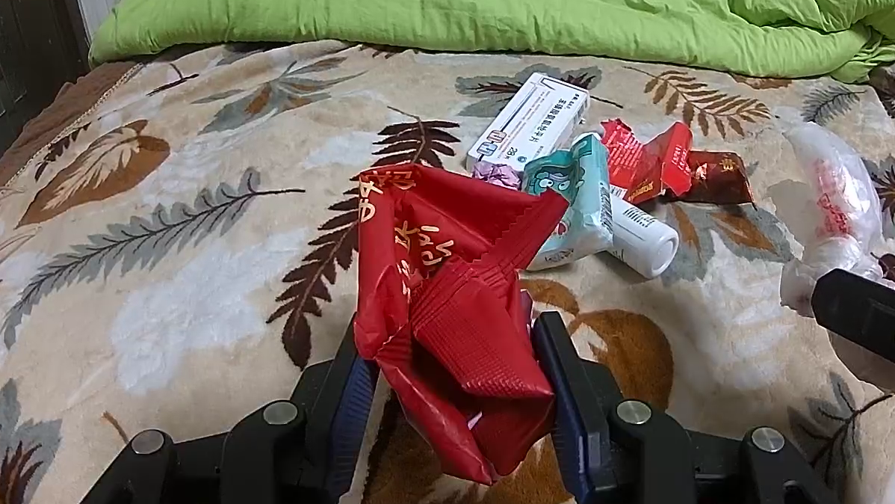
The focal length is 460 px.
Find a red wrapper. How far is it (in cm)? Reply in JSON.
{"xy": [445, 242], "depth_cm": 12.5}
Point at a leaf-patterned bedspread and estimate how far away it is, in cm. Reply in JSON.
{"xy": [163, 269], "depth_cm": 23.7}
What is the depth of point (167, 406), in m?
0.166
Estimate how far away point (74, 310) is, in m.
0.204
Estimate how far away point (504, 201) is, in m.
0.125
